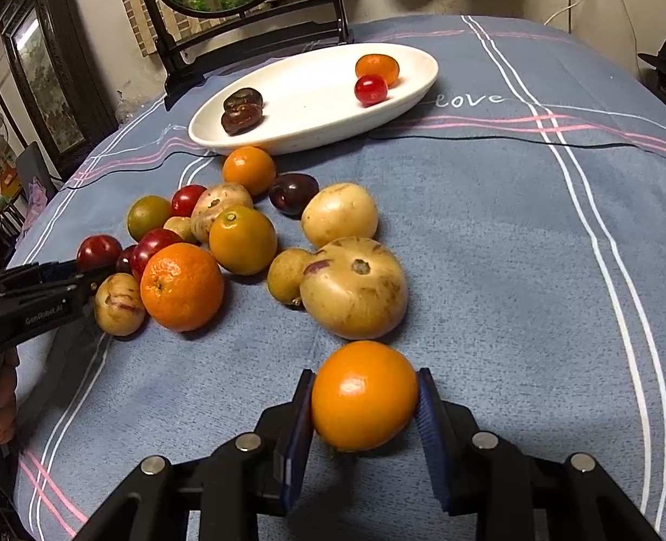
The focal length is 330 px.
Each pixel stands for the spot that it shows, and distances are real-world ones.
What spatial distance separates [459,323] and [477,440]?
0.072 meters

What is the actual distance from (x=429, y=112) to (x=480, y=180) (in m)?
0.106

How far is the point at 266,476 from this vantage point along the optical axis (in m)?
0.066

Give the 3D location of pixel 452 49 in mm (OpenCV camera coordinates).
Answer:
(152, -306, 360)

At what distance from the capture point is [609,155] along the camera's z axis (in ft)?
0.568

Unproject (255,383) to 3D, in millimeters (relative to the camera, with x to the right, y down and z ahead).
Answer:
(-36, 51, 144)

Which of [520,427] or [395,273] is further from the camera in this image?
[395,273]

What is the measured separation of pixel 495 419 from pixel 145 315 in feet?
0.675

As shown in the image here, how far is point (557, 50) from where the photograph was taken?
0.321m

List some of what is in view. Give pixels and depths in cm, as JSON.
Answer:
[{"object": "counter", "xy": [508, 244], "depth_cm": 15.6}]

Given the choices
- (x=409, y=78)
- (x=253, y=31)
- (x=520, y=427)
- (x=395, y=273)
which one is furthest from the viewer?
(x=253, y=31)

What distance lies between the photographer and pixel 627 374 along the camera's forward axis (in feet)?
0.309

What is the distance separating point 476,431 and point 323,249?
0.301ft

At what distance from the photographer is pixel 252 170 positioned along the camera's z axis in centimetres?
22.1

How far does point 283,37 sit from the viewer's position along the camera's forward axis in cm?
48.9

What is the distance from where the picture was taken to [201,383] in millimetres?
151

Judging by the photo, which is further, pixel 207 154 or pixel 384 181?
pixel 207 154

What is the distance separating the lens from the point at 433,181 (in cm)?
19.8
